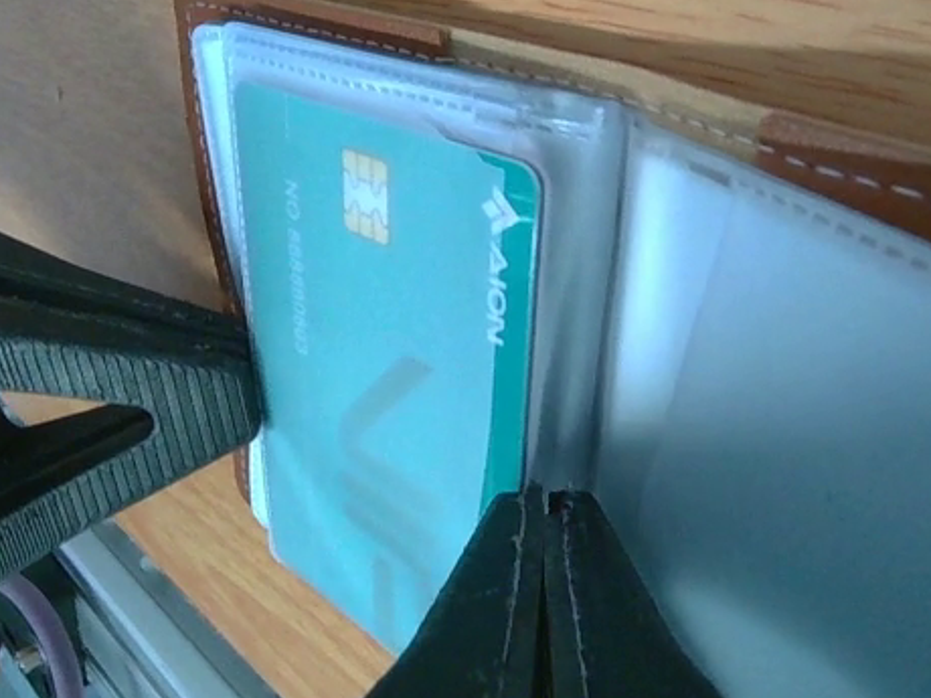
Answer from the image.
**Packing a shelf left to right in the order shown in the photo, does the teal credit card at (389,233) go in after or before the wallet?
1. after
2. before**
2. before

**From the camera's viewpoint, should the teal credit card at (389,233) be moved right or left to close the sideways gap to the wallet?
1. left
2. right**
2. right

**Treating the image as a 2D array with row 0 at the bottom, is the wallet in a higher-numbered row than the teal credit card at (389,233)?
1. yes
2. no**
2. no

